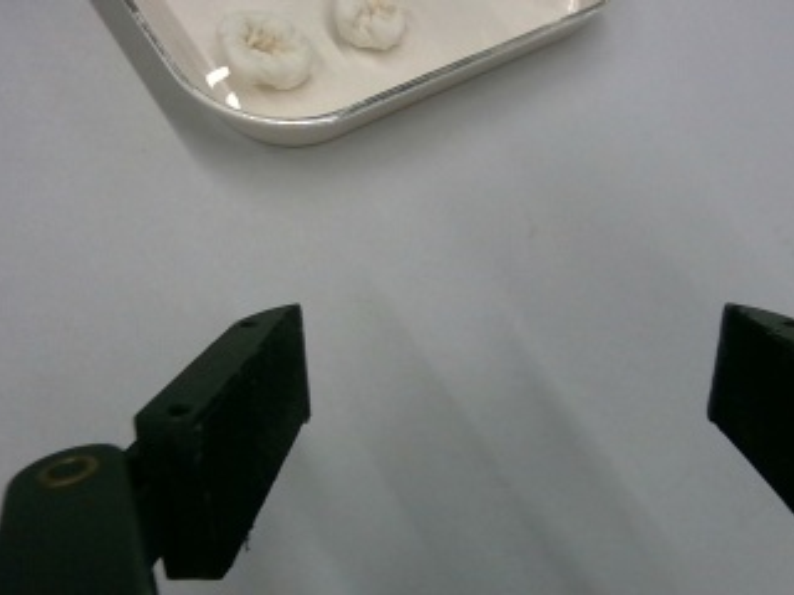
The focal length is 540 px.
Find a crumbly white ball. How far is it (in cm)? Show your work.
Position in the image: (266, 45)
Edges: (224, 50), (311, 50)
Apparent span = 311 − 224 = 87 px
Actual span ≈ 2.2 cm
Distance = focal length × actual span ÷ apparent span = 540 × 2.2 ÷ 87 = 13.7 cm
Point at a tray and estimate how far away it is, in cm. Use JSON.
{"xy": [467, 33], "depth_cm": 17.3}
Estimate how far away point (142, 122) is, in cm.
14.0
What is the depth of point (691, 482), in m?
0.140
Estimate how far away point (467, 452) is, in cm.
12.9
